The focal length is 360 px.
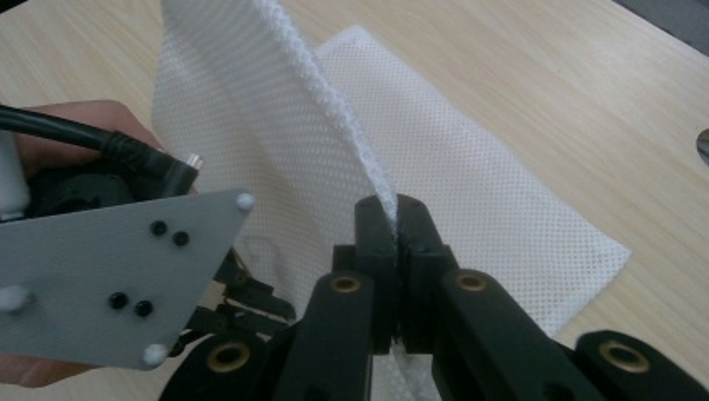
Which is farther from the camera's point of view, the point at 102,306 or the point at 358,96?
the point at 358,96

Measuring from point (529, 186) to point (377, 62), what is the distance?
0.163 m

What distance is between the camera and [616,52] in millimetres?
314

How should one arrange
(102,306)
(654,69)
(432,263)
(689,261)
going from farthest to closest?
(654,69) → (689,261) → (102,306) → (432,263)

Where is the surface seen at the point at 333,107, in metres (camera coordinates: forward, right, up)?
(0.119, -0.007, 0.030)

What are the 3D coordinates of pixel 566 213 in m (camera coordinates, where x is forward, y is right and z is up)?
(0.263, 0.154, -0.009)

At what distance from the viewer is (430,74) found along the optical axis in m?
0.312

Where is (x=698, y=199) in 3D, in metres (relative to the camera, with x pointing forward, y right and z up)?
(0.265, 0.252, 0.000)

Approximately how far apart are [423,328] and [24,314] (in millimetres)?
99

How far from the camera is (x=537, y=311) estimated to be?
0.239 meters

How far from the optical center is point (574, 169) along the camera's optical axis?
275mm

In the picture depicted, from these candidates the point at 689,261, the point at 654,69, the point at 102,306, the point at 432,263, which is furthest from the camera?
the point at 654,69

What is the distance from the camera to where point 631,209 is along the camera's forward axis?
0.263m

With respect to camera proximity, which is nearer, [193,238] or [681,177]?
[193,238]

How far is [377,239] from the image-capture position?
8.3 cm

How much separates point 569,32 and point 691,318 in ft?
0.804

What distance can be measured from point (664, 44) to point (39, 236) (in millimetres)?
440

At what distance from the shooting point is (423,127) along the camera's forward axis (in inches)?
11.51

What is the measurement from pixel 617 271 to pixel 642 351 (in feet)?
0.776

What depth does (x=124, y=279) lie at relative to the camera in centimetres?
10.6

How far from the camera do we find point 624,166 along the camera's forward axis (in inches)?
10.83

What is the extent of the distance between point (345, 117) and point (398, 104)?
19.6cm
